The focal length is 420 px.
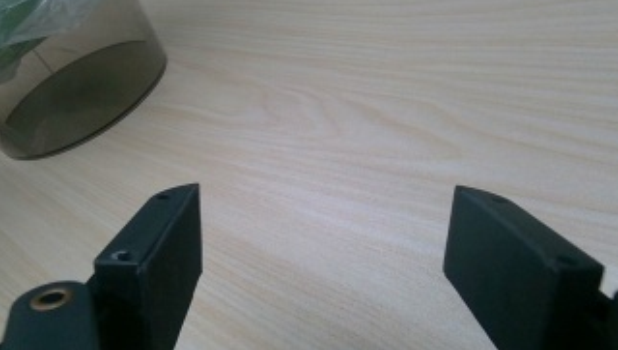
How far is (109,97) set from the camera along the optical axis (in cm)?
26.7

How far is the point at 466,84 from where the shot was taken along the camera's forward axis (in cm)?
20.8

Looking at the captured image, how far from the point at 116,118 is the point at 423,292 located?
0.228 metres

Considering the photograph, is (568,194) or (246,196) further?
(246,196)

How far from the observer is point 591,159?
0.527ft

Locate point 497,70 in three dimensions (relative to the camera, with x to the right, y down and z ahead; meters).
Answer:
(0.090, -0.050, 0.209)

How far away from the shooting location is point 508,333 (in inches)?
3.15

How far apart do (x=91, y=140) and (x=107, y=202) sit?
0.072 metres

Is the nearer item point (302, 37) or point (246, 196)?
point (246, 196)

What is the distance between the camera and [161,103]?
277mm

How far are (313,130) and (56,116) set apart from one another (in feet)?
0.547

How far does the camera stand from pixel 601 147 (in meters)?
0.163

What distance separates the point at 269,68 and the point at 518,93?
144mm

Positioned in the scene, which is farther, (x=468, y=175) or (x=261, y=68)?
(x=261, y=68)

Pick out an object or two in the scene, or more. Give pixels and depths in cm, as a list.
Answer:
- bin (68,74): 24.7 cm

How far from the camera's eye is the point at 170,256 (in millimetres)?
76

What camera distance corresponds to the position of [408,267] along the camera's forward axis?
5.90 inches

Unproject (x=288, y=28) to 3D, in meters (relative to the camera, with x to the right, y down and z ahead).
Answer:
(-0.015, -0.104, 0.300)
